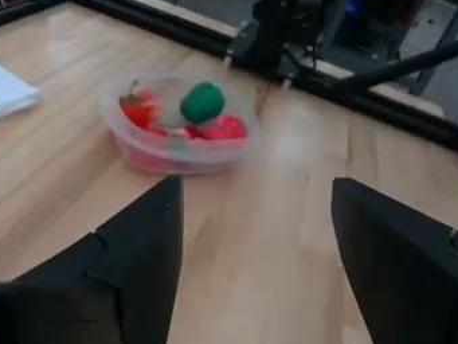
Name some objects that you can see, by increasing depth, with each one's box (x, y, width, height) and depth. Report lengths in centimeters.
clear plastic bowl: [101, 73, 158, 102], 42.0 cm
red toy strawberry: [120, 89, 40, 40], 47.1 cm
green toy vegetable: [180, 82, 46, 43], 52.5 cm

